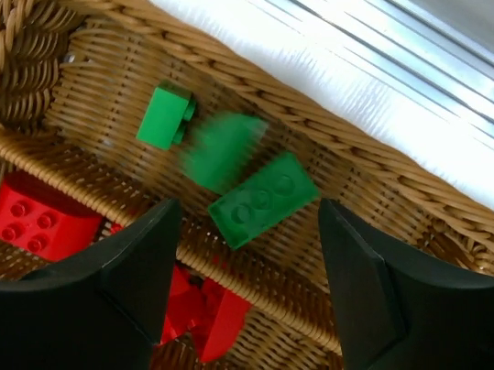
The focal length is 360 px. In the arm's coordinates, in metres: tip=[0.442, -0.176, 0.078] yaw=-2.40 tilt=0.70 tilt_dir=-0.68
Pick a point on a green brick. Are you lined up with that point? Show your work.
Green brick: at (279, 189)
Going straight down, the gripper lands at: (261, 176)
Error right in the image ≈ 0.010 m
Error up in the image ≈ -0.007 m
Image right, in the arm's axes = (cos(yaw), sin(yaw)) = (cos(-2.40), sin(-2.40)) = (-0.737, -0.675)
Image up, in the arm's axes = (-sin(yaw), cos(yaw)) = (0.675, -0.737)
Move = error right × image right + error up × image up = 0.010 × (-0.737, -0.675) + (-0.007) × (0.675, -0.737) = (-0.012, -0.002) m
Target = tip + move = (0.442, -0.176) + (-0.012, -0.002) = (0.430, -0.178) m
Length of the move = √((-0.012)² + (-0.002)²) = 0.012 m
Lined up (within 0.02 m)? 0.012 < 0.02, so yes
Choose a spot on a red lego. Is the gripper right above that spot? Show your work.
Red lego: at (33, 216)
Going straight down, the gripper lands at: (261, 176)
Error right in the image ≈ -0.132 m
Error up in the image ≈ -0.024 m
Image right, in the arm's axes = (cos(yaw), sin(yaw)) = (cos(-2.40), sin(-2.40)) = (-0.737, -0.675)
Image up, in the arm's axes = (-sin(yaw), cos(yaw)) = (0.675, -0.737)
Move = error right × image right + error up × image up = -0.132 × (-0.737, -0.675) + (-0.024) × (0.675, -0.737) = (0.081, 0.107) m
Target = tip + move = (0.442, -0.176) + (0.081, 0.107) = (0.523, -0.069) m
Length of the move = √(0.081² + 0.107²) = 0.134 m
Lined up (within 0.02 m)? 0.134 ≥ 0.02, so no
